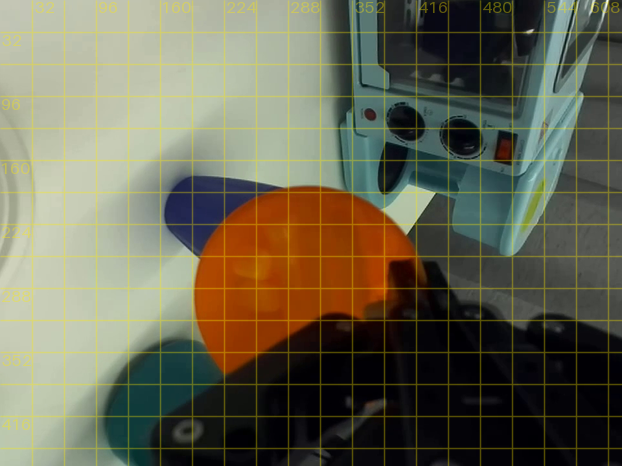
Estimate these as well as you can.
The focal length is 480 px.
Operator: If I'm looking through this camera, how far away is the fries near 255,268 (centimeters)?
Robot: That's 17.8 centimetres.
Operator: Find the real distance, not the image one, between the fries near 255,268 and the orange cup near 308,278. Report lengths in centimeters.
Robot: Looks like 2.0 centimetres.
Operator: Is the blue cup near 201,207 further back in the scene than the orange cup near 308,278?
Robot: yes
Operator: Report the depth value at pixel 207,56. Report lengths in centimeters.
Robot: Close to 34.1 centimetres.
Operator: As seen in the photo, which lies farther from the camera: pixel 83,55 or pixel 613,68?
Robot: Pixel 613,68 is further away.
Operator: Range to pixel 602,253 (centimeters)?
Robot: Roughly 104.4 centimetres from the viewpoint.
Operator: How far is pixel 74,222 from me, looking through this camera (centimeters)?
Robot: It's 30.3 centimetres away.
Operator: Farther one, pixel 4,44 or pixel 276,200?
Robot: That would be pixel 4,44.
